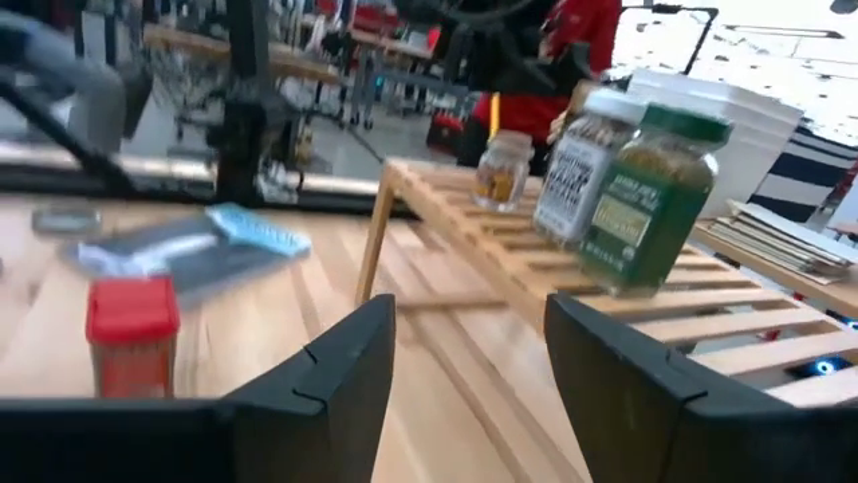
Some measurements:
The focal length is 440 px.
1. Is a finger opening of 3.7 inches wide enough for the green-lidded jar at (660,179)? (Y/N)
Y.
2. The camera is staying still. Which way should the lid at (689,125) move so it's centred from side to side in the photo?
Left.
